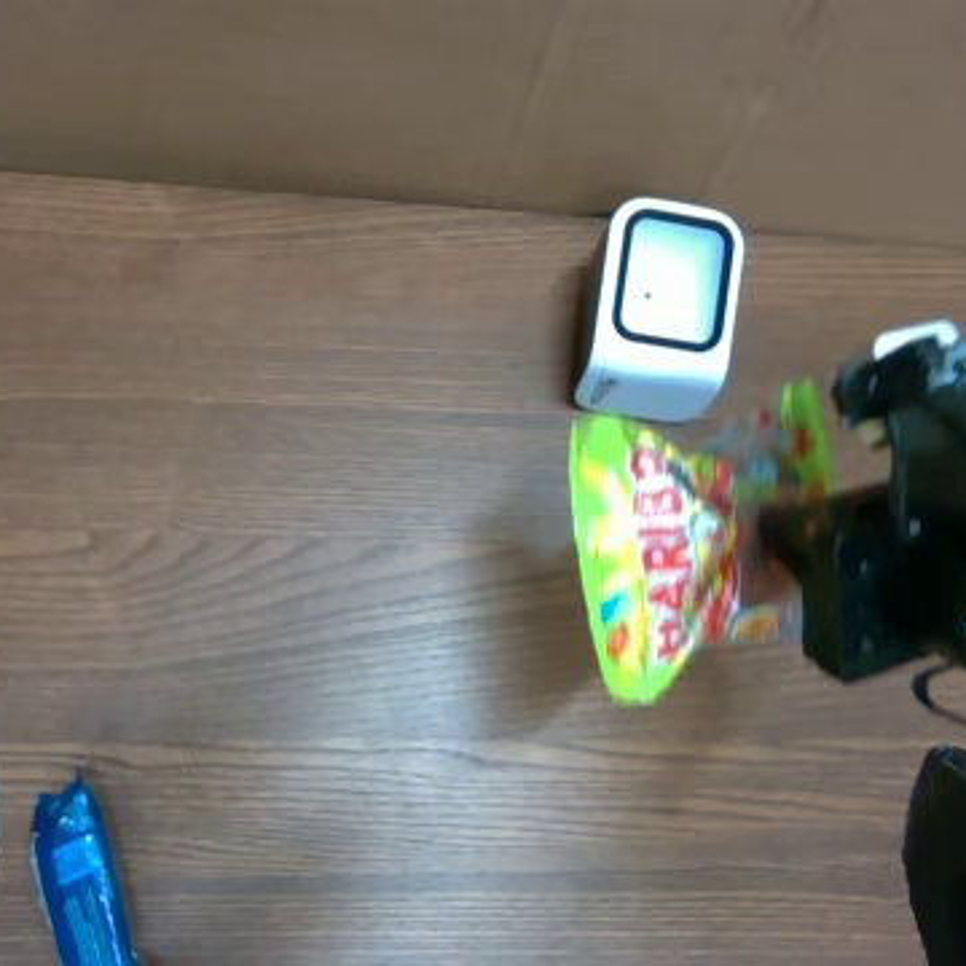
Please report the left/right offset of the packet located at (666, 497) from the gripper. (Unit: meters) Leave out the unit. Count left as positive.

-0.108

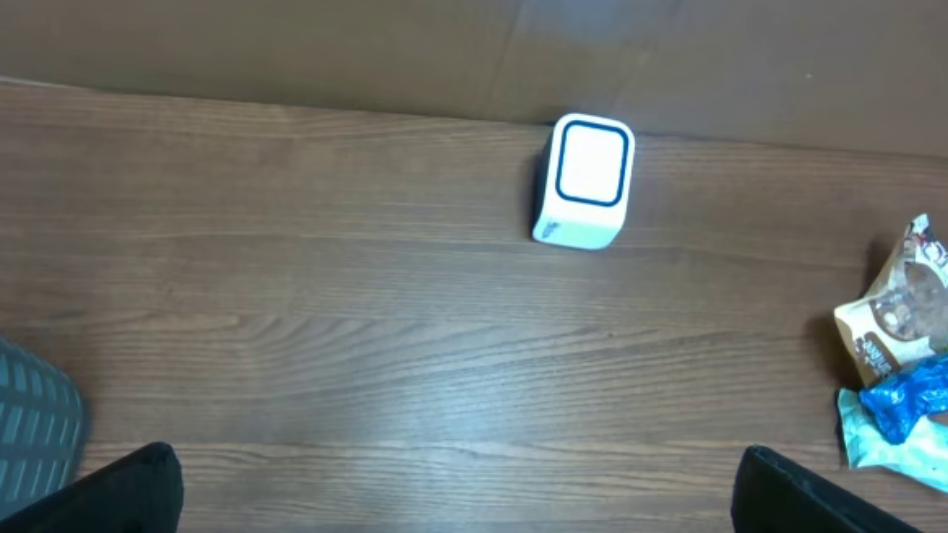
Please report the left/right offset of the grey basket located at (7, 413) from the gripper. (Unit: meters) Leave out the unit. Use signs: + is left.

+0.285

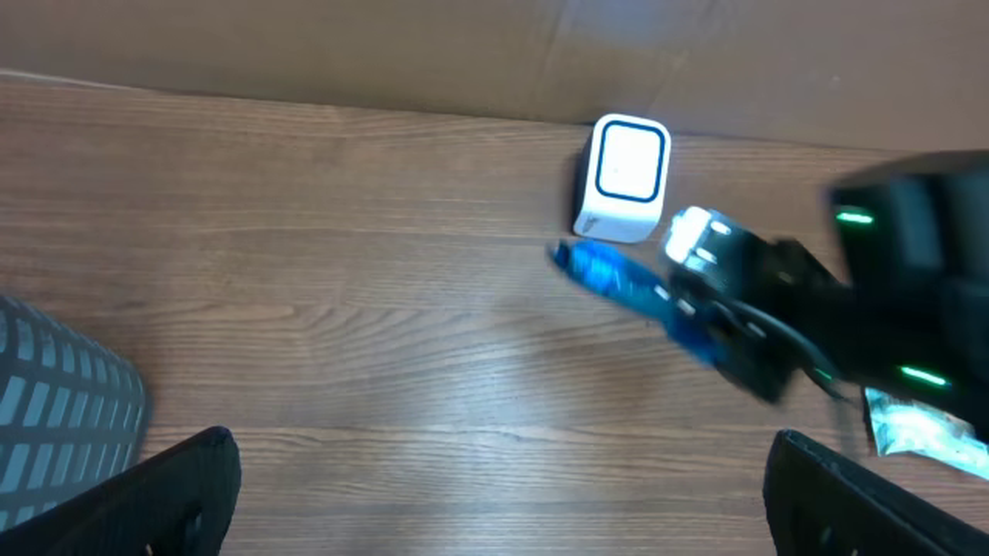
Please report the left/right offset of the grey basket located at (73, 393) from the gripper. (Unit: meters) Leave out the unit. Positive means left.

+0.284

